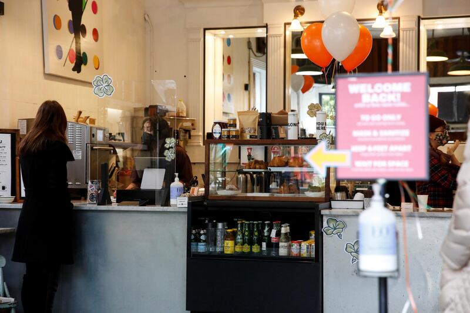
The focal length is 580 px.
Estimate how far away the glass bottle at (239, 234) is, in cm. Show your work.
Opposite edges: (240, 220), (238, 252)
Physical size ≈ 23.8 cm
Size in the image = √((240 - 238)² + (252 - 220)²) = 32 px
Depth = focal length · physical size / size in the image = 580 · 23.8 / 32 = 431.4 cm
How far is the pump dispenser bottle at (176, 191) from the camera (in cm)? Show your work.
Opposite edges: (175, 173), (175, 205)
Physical size ≈ 24.9 cm
Size in the image = 205 - 173 = 32 px
Depth = focal length · physical size / size in the image = 580 · 24.9 / 32 = 451.3 cm
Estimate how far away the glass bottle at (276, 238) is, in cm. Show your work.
Opposite edges: (276, 220), (273, 255)
Physical size ≈ 25.2 cm
Size in the image = √((276 - 273)² + (255 - 220)²) = 35 px
Depth = focal length · physical size / size in the image = 580 · 25.2 / 35 = 417.6 cm
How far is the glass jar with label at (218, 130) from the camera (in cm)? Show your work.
Opposite edges: (219, 121), (219, 138)
Physical size ≈ 13.2 cm
Size in the image = 138 - 121 = 17 px
Depth = focal length · physical size / size in the image = 580 · 13.2 / 17 = 450.4 cm
